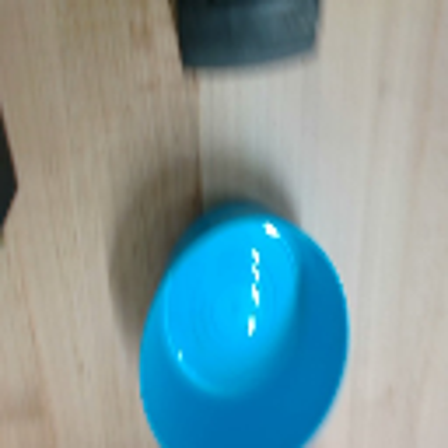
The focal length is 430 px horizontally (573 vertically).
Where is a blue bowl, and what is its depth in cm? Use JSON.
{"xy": [246, 344], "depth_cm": 27.8}
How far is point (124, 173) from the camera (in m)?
0.241
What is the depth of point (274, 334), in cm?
27.7
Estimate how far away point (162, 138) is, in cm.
23.8
